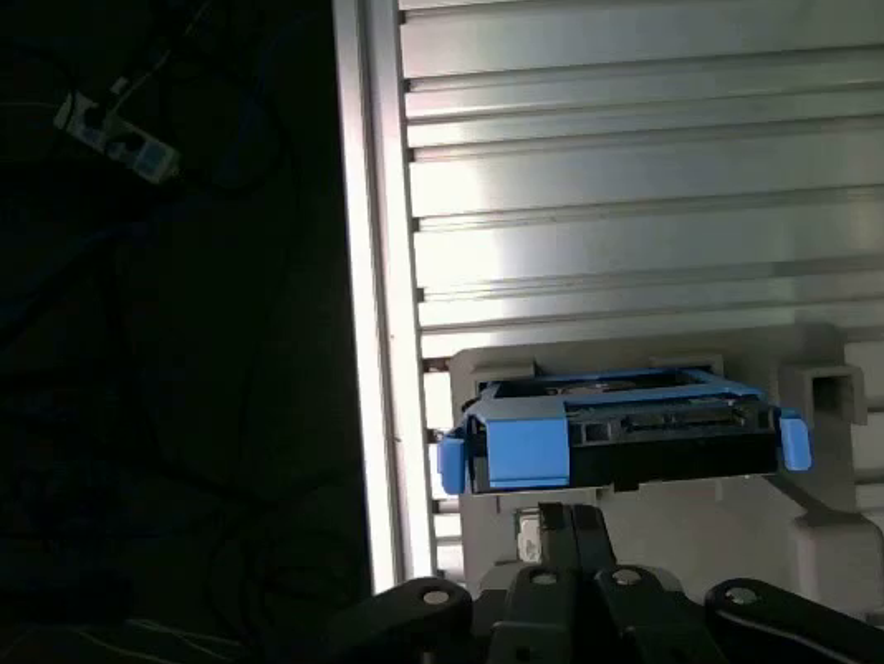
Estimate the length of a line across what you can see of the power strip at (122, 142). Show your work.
True size ≈ 25.8 cm
Opposite edges: (60, 105), (177, 174)
Apparent size = √((177 − 60)² + (174 − 105)²) = 136 px
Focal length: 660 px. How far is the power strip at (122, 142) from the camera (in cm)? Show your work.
Distance = focal length × true size ÷ apparent size = 660 × 25.8 ÷ 136 = 125.2 cm
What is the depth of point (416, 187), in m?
0.37
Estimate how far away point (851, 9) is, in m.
0.37
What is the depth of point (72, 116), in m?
1.21
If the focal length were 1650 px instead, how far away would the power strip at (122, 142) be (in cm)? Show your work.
Distance = focal length × true size ÷ apparent size = 1650 × 25.8 ÷ 136 = 313.0 cm
